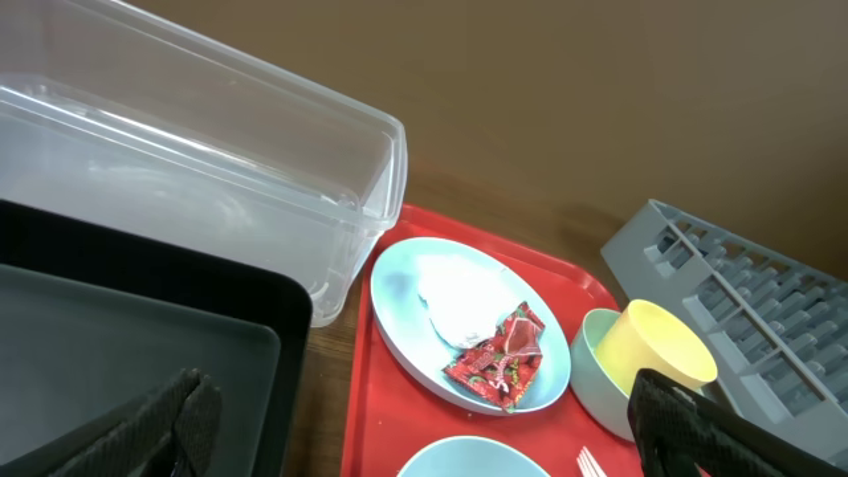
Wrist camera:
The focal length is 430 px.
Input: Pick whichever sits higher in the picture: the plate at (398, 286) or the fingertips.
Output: The plate at (398, 286).
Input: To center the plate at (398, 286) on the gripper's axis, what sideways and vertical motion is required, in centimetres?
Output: Left: 2.3 cm, down: 12.8 cm.
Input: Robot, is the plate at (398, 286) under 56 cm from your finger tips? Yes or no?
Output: Yes.
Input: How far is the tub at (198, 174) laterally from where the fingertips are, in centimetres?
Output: Left: 12.2 cm.
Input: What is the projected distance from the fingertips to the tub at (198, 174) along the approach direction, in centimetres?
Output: 15.2 cm.
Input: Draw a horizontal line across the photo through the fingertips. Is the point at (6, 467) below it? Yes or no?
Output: Yes.
